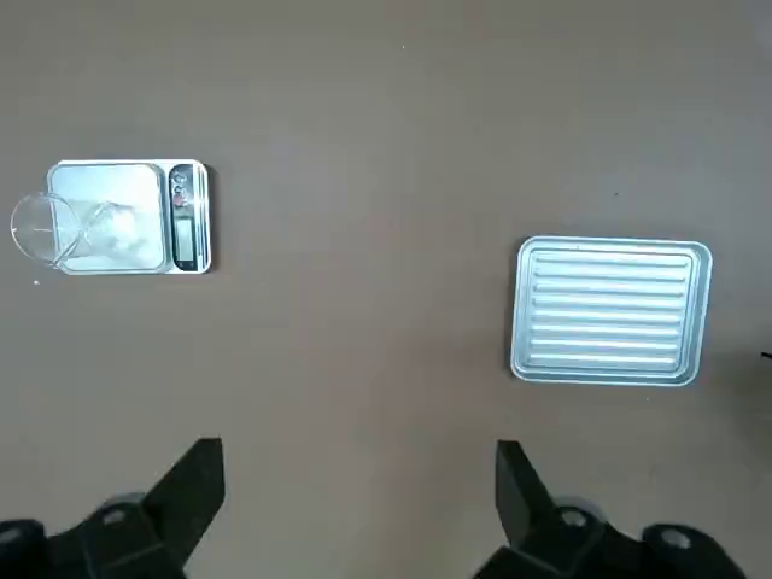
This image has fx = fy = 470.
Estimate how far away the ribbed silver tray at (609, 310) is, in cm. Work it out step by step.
Physical span ≈ 25.8 cm
Edge pixels: (514, 307), (704, 315)
Apparent span = √((704 - 514)² + (315 - 307)²) = 190 px
Distance = focal length × physical span / apparent span = 470 × 25.8 / 190 = 63.8 cm
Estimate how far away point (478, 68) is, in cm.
59.5
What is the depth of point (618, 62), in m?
0.59
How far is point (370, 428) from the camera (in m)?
0.67
